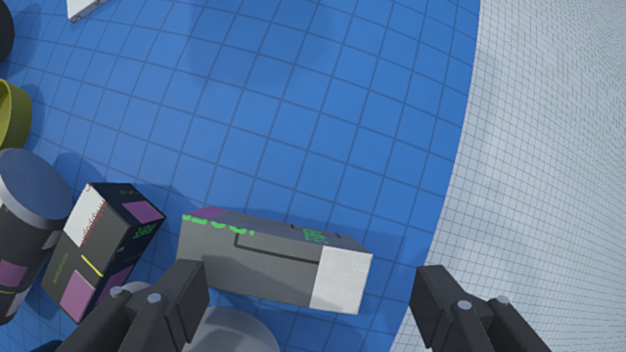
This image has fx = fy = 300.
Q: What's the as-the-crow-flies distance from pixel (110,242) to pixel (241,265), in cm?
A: 6.6
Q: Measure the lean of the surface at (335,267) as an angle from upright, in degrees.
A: 90
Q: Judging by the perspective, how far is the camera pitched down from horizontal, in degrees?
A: 85
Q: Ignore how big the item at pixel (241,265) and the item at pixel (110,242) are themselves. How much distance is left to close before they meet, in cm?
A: 2.6
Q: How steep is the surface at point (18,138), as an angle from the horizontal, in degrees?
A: 86
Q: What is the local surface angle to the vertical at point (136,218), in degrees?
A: 0
